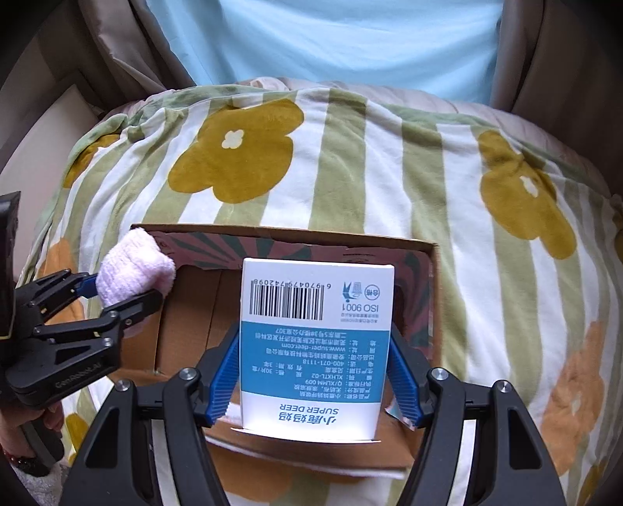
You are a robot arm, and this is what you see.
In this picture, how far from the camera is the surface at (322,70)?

58.9 centimeters

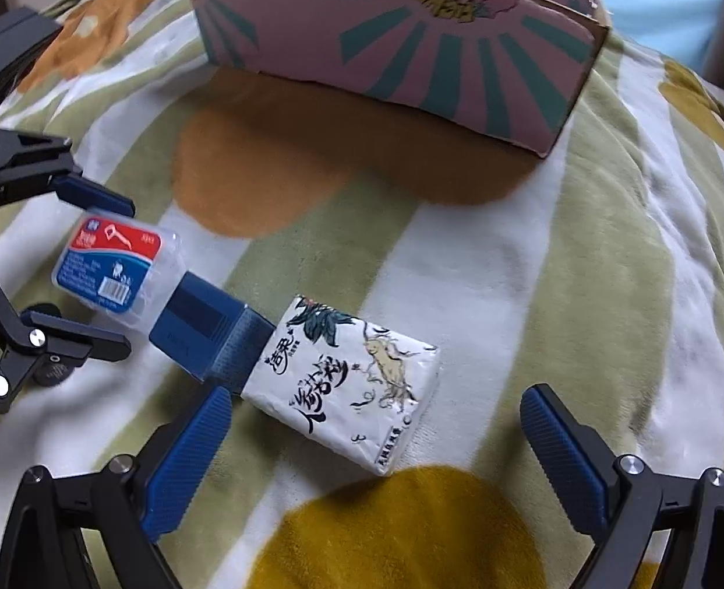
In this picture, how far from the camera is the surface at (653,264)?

13.9 centimeters

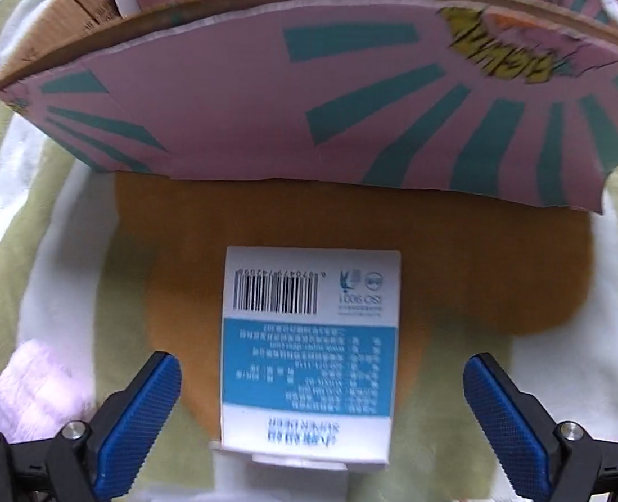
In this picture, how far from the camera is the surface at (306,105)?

12.7 centimeters

